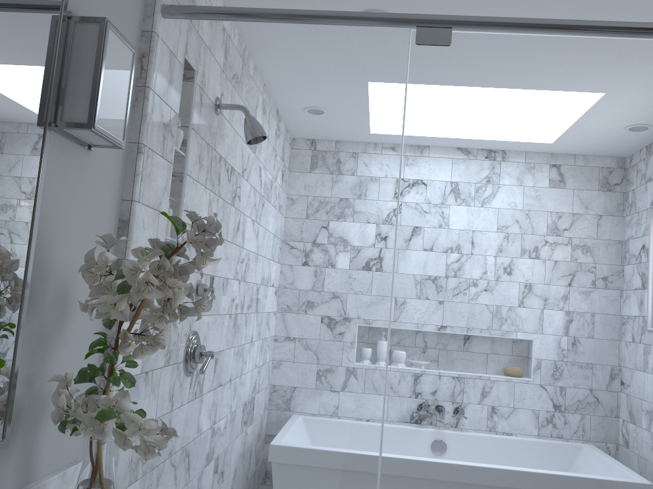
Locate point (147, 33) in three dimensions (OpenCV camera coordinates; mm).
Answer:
(-505, -596, 1648)

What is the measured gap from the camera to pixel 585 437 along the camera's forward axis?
16.5 feet

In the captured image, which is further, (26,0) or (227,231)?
(227,231)

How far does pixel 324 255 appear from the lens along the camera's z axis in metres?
6.32

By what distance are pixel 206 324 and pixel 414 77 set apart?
328cm

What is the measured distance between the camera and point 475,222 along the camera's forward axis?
620cm

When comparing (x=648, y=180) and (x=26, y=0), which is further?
(x=648, y=180)

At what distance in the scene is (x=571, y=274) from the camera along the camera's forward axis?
578 cm

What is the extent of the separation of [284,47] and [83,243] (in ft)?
17.1

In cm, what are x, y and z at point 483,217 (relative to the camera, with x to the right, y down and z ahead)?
(167, -29, 621)

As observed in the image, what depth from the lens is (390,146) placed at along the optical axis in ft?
22.3

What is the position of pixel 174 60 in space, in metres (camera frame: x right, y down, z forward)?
(-1.45, -1.75, 5.57)

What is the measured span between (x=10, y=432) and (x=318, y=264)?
16.8 feet

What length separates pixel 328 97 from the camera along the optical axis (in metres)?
6.43

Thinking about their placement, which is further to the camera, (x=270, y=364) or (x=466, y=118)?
(x=466, y=118)

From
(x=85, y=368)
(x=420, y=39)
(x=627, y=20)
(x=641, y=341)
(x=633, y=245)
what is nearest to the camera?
(x=85, y=368)

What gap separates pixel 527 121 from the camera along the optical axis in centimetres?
645

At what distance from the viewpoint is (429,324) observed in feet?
18.7

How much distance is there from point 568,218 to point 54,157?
5.72 meters

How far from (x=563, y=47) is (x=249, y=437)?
463 cm

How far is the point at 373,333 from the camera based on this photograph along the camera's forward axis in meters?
5.87

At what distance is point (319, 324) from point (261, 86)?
267 cm

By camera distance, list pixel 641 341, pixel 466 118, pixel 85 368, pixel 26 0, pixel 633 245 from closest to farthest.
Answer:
pixel 26 0, pixel 85 368, pixel 641 341, pixel 633 245, pixel 466 118
